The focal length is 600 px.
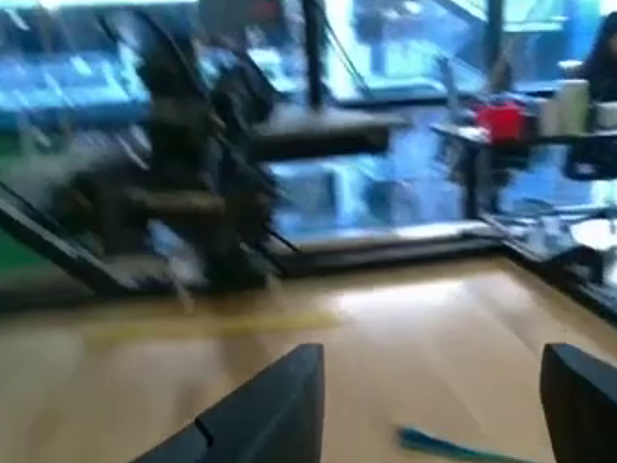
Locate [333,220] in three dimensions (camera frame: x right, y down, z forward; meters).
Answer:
(0.154, -0.060, 3.420)

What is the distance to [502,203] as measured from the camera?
325.3 centimetres

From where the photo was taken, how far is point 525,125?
8.225 feet

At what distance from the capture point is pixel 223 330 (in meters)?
0.626

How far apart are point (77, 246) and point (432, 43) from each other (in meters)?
3.222

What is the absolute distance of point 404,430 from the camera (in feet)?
1.362

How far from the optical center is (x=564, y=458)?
8.8 cm

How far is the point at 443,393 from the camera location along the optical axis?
0.464m

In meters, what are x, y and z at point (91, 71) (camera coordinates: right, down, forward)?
(-1.128, -0.841, 3.396)

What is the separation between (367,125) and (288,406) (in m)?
1.129

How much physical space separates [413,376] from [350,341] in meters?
0.092

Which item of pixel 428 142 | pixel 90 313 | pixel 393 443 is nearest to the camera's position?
pixel 393 443

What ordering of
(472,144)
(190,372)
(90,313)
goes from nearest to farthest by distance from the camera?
(190,372)
(90,313)
(472,144)

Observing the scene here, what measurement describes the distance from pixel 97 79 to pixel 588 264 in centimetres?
319.5

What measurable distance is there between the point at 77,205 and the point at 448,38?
3392 millimetres

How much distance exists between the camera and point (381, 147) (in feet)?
3.890

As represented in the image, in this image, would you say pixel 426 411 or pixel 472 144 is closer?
pixel 426 411

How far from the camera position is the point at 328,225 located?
134.50 inches

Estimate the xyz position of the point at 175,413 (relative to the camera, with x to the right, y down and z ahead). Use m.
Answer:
(-0.101, 0.142, 0.475)

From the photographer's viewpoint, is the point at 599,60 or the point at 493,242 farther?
the point at 599,60

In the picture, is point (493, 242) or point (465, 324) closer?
point (465, 324)

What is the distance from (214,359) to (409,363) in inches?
7.05

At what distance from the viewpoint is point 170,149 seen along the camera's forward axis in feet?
1.860
